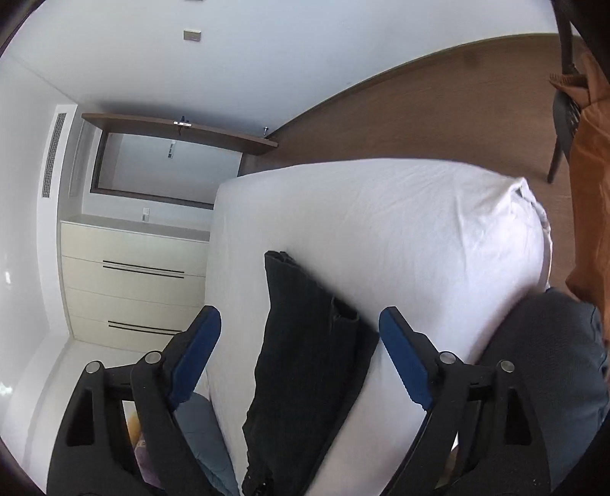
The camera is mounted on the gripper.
Taking depth into account, what's the distance between the surface at (445, 388) and the surface at (392, 318)? Give it in cm. Format: JSON
=> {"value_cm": 4.6}
How far into the scene is the surface at (414, 338), counting from the camera? Give it in cm. Format: JSON
=> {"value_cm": 8.5}
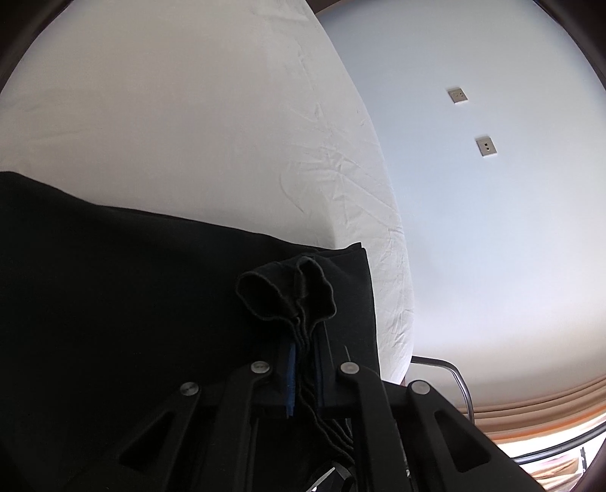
Taking depth into account, what's the distance between the surface at (398, 127) and the surface at (114, 235)? Give it in cm. Format: JSON
=> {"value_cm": 150.3}
How far into the scene is the surface at (128, 403), counting from the camera? Give it in cm. Format: JSON
=> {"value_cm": 6.9}
